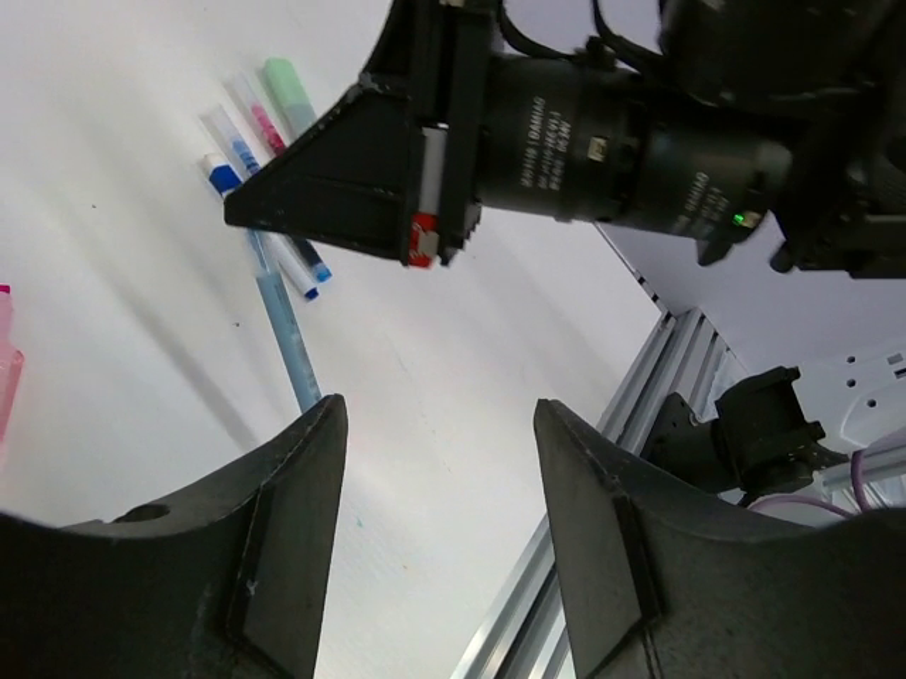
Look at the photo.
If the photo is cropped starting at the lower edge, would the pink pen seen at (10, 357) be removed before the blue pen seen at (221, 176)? yes
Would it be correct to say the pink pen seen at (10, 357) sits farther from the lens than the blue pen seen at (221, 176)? no
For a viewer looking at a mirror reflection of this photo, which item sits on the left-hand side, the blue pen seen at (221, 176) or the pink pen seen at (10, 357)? the blue pen
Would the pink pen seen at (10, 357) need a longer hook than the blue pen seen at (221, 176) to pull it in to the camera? no
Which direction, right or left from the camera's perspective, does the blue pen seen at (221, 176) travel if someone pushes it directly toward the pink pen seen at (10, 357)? left
